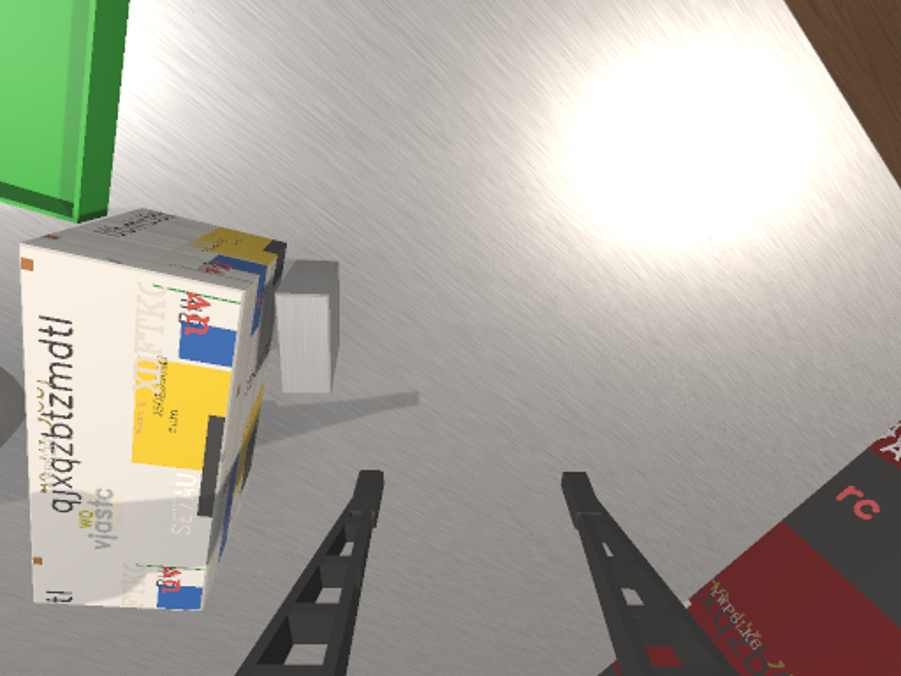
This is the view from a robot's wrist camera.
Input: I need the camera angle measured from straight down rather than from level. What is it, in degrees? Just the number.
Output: 25
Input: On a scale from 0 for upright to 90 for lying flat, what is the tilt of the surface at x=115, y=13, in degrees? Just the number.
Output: 0
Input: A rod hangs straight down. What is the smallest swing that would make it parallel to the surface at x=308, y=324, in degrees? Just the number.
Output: 90
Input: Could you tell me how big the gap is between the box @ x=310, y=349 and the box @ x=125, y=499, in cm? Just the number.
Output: 0.5
